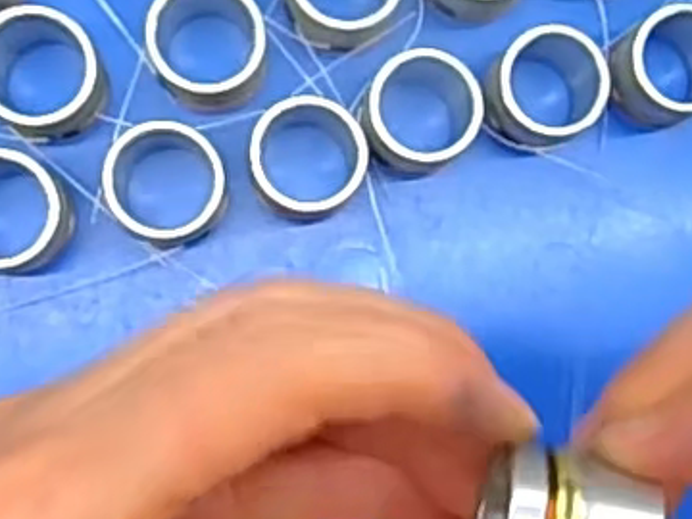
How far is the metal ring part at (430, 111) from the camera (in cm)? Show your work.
Endpoints: (420, 48), (420, 174)
Physical size ≈ 2.9 cm
Size in pixels = 174 − 48 = 126 px
Focal length ≈ 1110 px
Distance = focal length × physical size / size in pixels = 1110 × 2.9 / 126 = 25.5 cm
